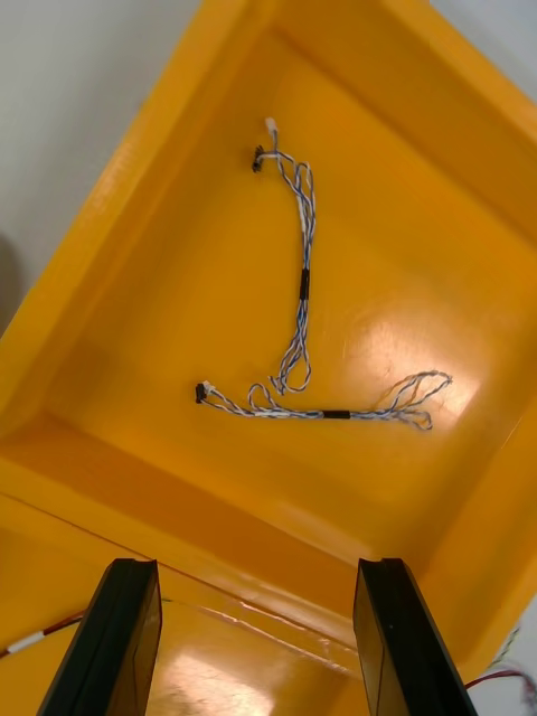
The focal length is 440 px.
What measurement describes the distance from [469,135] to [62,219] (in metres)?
0.243

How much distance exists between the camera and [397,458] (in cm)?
31.7

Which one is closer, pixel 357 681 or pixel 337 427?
pixel 337 427

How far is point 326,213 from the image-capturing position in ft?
0.921

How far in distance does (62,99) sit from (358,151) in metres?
0.178

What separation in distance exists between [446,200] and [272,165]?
122 millimetres

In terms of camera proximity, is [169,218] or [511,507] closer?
[169,218]

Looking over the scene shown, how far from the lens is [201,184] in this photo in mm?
264

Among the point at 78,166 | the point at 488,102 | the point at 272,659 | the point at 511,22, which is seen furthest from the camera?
the point at 272,659

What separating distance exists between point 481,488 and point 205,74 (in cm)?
32.8

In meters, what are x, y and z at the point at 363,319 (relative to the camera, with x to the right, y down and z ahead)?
(0.070, -0.026, 0.296)

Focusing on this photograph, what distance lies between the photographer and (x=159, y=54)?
0.251 metres

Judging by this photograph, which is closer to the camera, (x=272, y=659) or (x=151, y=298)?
(x=151, y=298)

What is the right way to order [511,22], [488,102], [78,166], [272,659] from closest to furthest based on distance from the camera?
[488,102]
[78,166]
[511,22]
[272,659]

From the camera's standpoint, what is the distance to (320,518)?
1.024 feet

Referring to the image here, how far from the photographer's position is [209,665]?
12.30 inches

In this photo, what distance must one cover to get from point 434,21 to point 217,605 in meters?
0.319

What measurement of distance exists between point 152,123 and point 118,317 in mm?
113

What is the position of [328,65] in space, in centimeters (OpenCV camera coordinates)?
(4.2, -17.6, 26.3)

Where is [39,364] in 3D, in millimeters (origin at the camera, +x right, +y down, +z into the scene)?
(-108, 3, 216)

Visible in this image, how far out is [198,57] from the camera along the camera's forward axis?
195mm

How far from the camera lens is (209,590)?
0.768 ft

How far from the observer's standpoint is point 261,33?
0.839ft
